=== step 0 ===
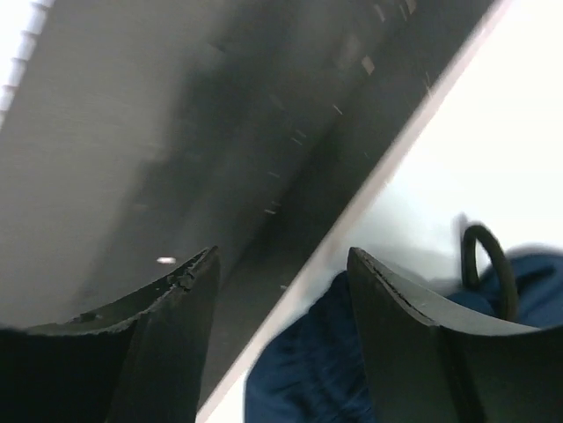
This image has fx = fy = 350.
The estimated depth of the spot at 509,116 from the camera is 0.164 m.
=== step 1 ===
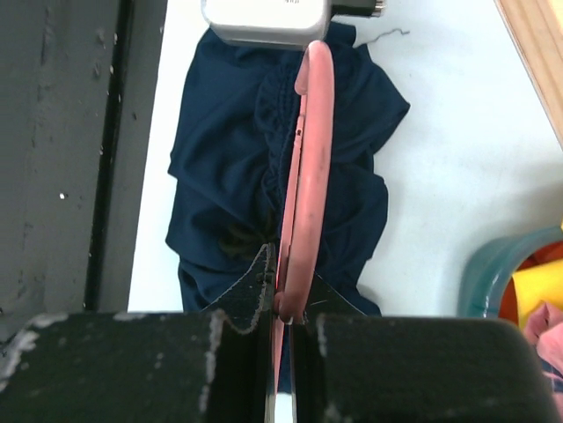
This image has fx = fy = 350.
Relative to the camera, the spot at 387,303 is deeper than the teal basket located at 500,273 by 0.077 m.
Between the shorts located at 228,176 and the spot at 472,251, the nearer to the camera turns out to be the shorts located at 228,176.
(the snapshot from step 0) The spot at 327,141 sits 0.159 m from the camera.
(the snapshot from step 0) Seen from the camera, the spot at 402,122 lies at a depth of 0.162 m.
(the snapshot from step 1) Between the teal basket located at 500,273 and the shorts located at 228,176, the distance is 0.257 m.
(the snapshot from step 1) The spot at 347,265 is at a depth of 0.345 m.
